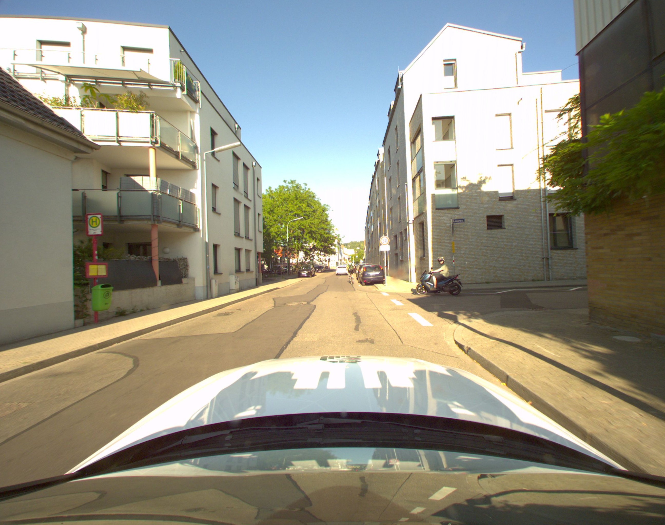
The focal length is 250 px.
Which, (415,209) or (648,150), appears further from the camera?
(415,209)

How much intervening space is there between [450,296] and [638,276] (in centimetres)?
627

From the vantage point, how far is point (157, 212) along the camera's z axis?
31.0 feet

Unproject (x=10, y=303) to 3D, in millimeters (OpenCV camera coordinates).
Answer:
(-6900, 896, 5258)

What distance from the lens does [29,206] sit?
5.59 metres

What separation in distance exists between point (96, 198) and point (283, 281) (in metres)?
16.0

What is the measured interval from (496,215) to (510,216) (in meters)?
0.68

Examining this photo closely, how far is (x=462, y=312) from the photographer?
692 centimetres

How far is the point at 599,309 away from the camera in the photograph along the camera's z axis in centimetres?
480

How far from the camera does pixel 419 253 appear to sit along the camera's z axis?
16.1 m

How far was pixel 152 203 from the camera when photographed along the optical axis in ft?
30.6

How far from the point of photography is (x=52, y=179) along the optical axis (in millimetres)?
6046

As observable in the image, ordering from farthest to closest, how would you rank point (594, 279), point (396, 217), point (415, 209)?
point (396, 217) → point (415, 209) → point (594, 279)

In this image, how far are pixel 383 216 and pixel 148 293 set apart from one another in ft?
81.7

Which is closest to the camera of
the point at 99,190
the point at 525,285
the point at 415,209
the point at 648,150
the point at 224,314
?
the point at 648,150

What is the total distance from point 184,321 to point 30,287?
3.15m

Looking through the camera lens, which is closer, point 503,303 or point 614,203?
point 614,203

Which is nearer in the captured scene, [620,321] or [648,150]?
[648,150]

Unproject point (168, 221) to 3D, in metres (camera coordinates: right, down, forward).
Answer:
(-6.85, -1.57, 10.12)

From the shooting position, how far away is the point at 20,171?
5458 mm

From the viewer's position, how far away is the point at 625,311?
4357mm

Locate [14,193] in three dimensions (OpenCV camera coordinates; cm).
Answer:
(-691, -142, 533)

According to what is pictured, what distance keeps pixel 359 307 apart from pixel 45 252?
8.12 meters
